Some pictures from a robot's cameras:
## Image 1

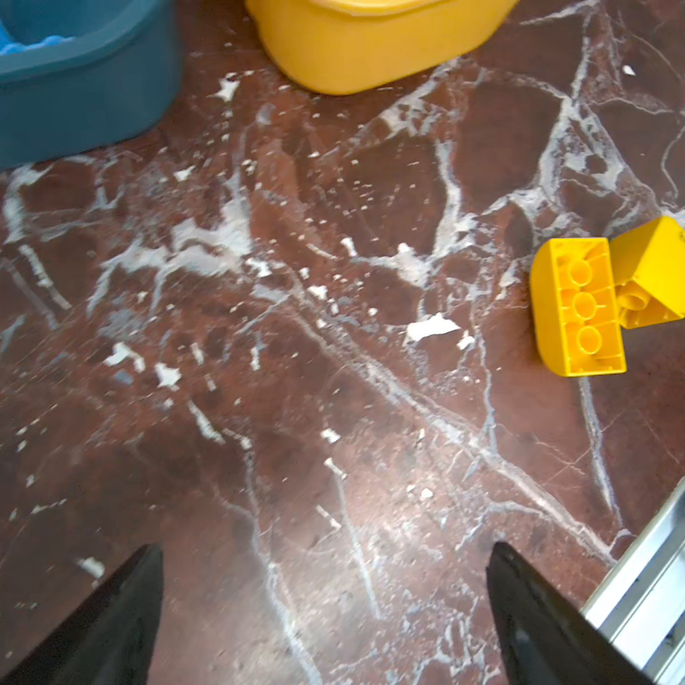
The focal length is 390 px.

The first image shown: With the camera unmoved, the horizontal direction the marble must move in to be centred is right.
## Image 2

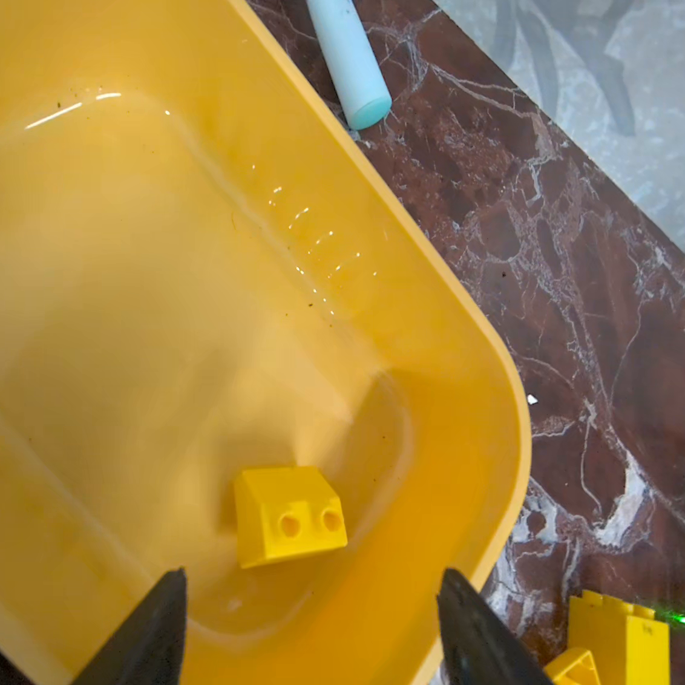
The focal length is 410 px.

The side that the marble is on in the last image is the right.
